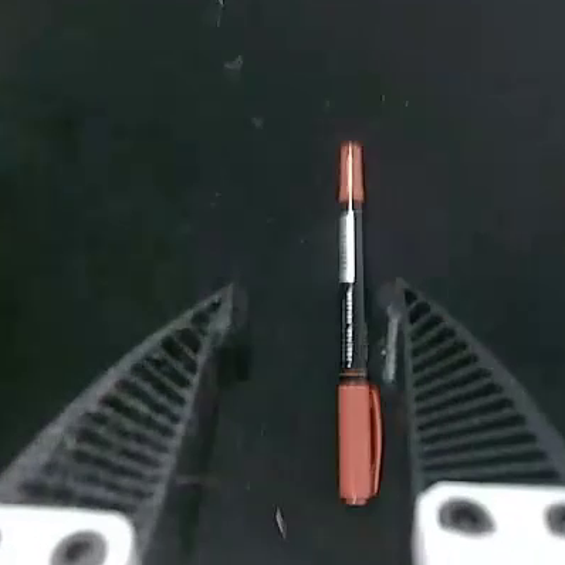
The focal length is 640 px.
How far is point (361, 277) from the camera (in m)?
0.264
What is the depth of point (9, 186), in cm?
24.8
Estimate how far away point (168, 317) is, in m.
0.244
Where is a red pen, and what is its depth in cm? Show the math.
Position in the image: (349, 317)
Edges: (359, 142), (359, 504)
Size in pixels = 504 - 142 = 362 px
Physical size ~ 14.8 cm
Distance from the camera = focal length * physical size / size in pixels = 640 * 14.8 / 362 = 26.2 cm
